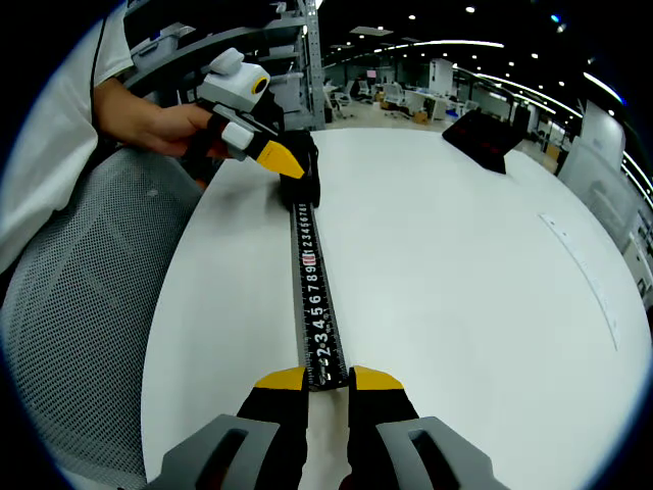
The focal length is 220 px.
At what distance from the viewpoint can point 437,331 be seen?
14.0 cm

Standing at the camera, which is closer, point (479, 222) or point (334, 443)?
point (334, 443)

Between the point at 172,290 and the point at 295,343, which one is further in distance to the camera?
the point at 172,290

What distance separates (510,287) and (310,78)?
109.0 centimetres

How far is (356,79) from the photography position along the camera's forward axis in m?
4.10

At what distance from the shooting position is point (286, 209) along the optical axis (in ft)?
0.85

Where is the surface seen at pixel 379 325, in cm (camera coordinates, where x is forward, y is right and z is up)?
(14.9, 3.6, -4.8)

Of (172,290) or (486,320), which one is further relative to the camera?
(172,290)

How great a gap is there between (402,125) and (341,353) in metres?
3.91

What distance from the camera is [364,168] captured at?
0.33 meters

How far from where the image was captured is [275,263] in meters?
0.19

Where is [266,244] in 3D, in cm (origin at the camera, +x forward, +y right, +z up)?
(21.4, -6.4, 1.5)

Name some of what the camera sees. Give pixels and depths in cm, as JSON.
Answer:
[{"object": "blade", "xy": [310, 296], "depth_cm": 15.7}, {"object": "case", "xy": [307, 167], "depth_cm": 23.1}]

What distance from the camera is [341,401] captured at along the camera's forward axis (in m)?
0.12

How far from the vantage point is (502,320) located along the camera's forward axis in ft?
0.45

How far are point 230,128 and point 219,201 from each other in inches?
5.55

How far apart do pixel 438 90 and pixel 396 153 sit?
5556 millimetres

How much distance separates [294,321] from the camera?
0.16 m
